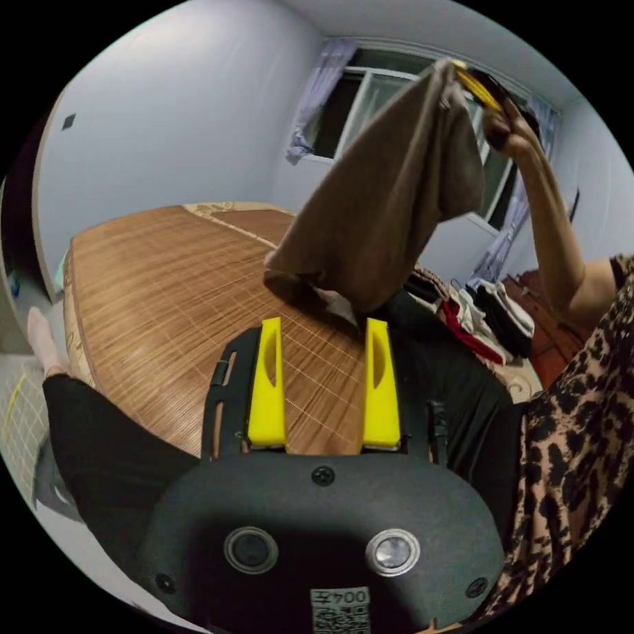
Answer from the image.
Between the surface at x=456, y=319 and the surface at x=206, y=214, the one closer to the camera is the surface at x=456, y=319.
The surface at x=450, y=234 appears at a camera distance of two hundred twenty-four centimetres.
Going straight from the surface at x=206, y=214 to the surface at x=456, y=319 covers one hundred ninety-three centimetres.
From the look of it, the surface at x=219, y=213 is one hundred thirty-seven centimetres from the camera.
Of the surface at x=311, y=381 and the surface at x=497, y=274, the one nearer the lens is the surface at x=311, y=381.
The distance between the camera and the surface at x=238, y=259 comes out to eighty-six centimetres.
